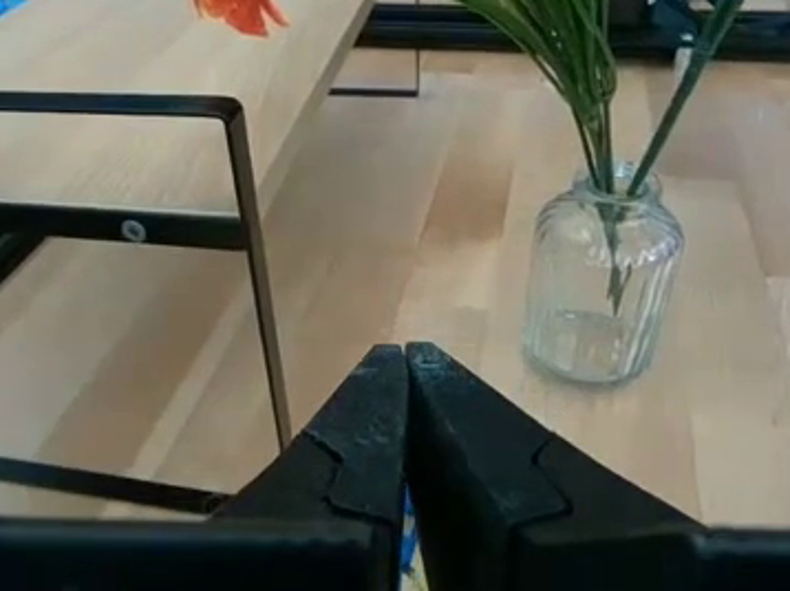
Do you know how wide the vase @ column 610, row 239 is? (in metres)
0.060
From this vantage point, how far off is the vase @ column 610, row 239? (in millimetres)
298
